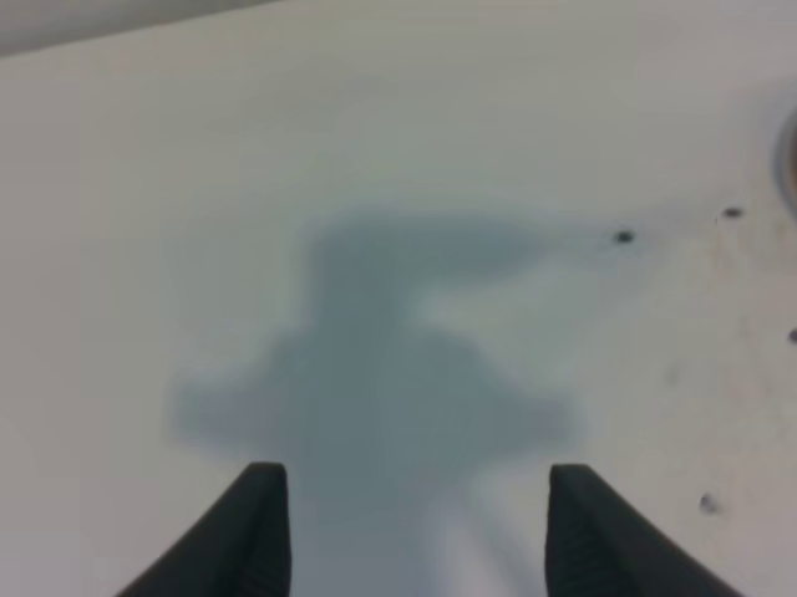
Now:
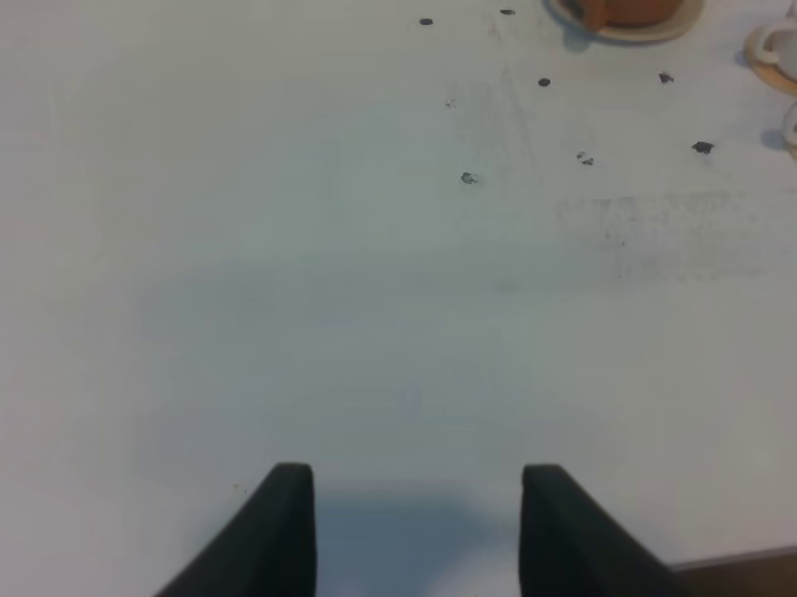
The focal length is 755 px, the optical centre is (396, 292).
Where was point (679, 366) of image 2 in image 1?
out of view
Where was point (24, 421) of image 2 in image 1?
out of view
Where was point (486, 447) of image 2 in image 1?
out of view
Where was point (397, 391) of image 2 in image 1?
out of view
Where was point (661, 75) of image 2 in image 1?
out of view
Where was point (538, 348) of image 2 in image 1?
out of view
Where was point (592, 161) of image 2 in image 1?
out of view
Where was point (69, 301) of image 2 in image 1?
out of view
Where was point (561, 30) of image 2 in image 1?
out of view
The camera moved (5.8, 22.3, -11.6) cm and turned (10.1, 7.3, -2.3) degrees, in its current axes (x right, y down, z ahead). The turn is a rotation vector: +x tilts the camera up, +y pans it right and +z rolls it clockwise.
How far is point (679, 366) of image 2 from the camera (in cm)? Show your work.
In image 1: out of view, so can't triangulate
Depth by eye ≈ 35.6 cm
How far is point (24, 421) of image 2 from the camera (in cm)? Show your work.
In image 1: out of view, so can't triangulate
Depth by eye ≈ 33.2 cm
